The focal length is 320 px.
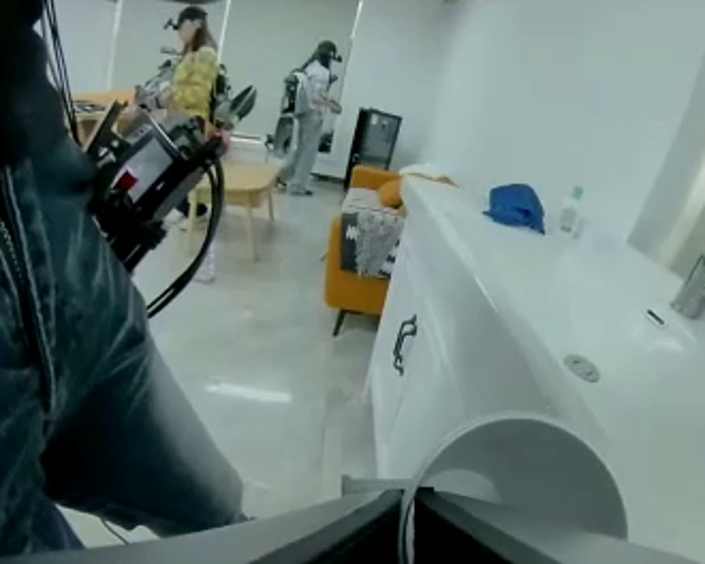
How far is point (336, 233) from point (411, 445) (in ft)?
3.006

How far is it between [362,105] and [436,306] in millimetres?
4049

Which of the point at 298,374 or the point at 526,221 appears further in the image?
the point at 298,374

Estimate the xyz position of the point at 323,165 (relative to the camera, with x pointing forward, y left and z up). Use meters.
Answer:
(4.199, 0.397, 1.525)

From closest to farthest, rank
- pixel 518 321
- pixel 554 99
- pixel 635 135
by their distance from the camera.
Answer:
pixel 518 321 < pixel 635 135 < pixel 554 99

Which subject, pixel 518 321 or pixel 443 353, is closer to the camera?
pixel 518 321

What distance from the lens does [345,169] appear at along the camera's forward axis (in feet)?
13.677

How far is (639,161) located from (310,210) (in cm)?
273.2

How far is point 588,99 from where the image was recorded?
0.789 metres

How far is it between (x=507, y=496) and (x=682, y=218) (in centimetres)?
89.6

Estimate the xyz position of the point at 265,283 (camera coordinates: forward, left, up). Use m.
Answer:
(1.812, 0.486, -0.001)

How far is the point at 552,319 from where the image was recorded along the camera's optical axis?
46.3 centimetres

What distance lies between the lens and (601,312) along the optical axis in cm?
43.9

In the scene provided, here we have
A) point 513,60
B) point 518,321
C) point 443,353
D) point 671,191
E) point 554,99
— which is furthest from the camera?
point 513,60

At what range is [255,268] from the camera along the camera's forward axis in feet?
6.388

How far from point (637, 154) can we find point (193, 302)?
181.6 centimetres

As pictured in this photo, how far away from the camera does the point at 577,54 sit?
860 mm

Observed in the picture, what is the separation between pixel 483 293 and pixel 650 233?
2.257 feet

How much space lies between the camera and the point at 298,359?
1305mm

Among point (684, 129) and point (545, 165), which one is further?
point (545, 165)

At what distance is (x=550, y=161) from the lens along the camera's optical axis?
0.980 m

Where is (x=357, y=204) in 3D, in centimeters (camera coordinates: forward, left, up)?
(214.0, -2.9, 52.0)

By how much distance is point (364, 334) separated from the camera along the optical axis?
4.905 ft
